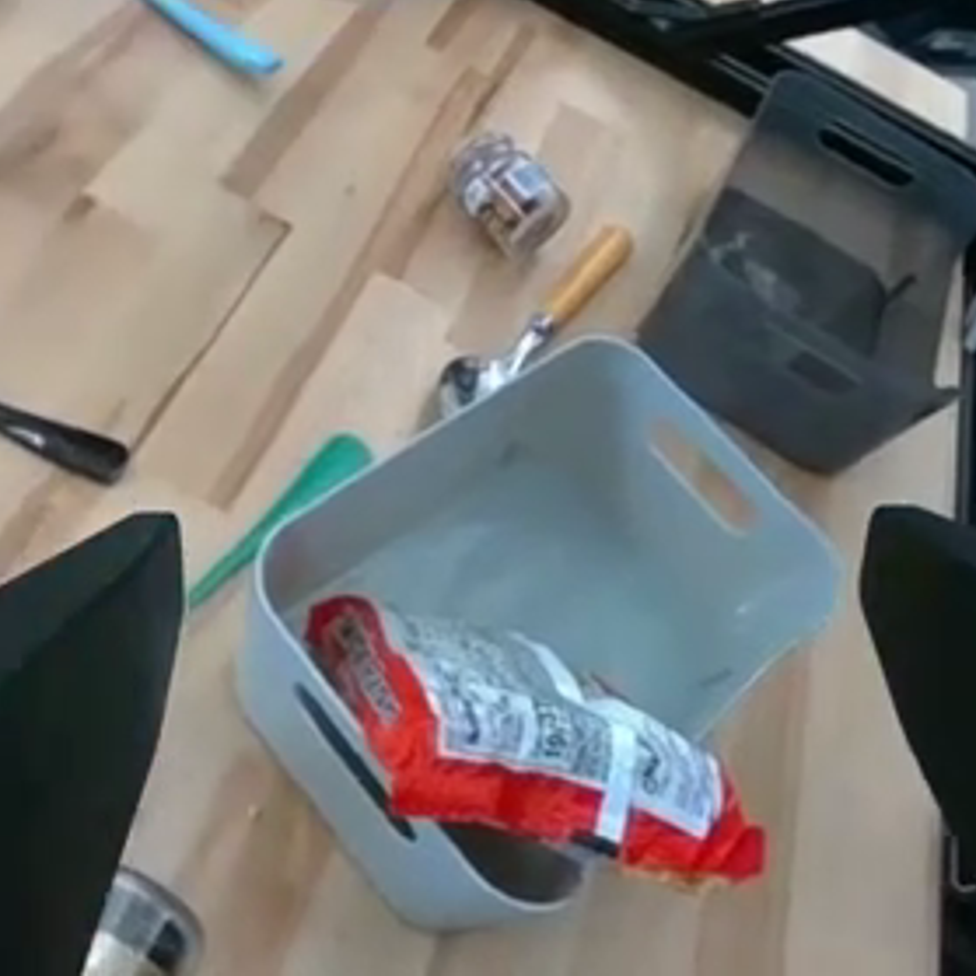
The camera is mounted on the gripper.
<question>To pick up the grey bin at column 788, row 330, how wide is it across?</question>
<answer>14.1 centimeters</answer>
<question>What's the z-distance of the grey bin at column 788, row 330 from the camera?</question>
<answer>50.7 centimeters</answer>
